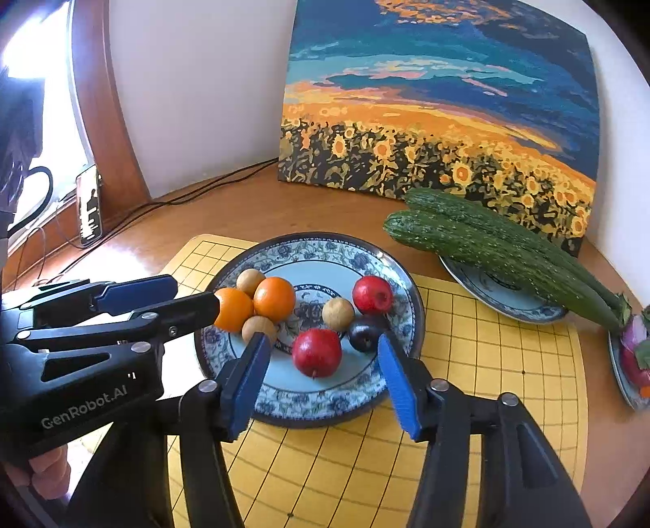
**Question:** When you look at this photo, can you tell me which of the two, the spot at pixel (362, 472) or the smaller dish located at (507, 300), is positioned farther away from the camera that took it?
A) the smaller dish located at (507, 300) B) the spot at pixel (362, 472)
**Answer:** A

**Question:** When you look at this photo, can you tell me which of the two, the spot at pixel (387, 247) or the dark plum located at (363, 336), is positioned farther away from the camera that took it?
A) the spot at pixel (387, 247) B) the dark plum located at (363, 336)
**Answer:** A

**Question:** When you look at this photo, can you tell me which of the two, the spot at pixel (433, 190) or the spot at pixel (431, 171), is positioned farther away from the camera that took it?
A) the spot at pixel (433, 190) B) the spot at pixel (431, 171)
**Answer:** B

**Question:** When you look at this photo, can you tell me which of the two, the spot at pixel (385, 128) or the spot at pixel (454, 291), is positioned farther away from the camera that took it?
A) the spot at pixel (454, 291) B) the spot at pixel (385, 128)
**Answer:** B

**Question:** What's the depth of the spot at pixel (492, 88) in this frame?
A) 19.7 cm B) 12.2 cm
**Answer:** A

